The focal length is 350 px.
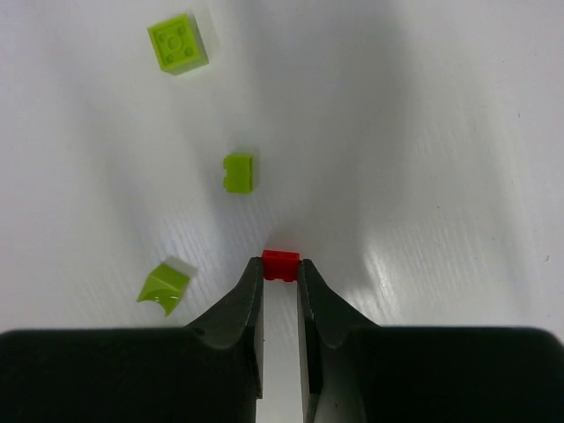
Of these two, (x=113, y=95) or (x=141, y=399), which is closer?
(x=141, y=399)

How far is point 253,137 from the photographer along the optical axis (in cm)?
14.5

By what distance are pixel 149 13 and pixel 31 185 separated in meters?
0.095

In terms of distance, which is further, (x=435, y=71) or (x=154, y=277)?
(x=154, y=277)

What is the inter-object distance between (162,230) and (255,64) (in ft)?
0.273

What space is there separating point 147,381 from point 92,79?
154mm

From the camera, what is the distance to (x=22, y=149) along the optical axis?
156 millimetres

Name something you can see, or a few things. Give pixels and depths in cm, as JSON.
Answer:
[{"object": "tiny red brick", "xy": [282, 264], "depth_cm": 14.9}]

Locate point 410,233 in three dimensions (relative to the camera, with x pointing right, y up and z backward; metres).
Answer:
(0.052, -0.007, -0.148)

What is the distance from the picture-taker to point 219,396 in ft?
0.174

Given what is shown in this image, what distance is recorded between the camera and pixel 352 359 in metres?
0.042

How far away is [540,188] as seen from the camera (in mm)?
139

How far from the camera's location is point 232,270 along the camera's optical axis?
0.160m

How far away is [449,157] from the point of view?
0.140 metres

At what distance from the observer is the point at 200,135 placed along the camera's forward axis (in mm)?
147

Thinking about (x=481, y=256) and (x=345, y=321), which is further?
(x=481, y=256)

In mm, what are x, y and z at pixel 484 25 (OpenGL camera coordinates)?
(73, 71, -128)
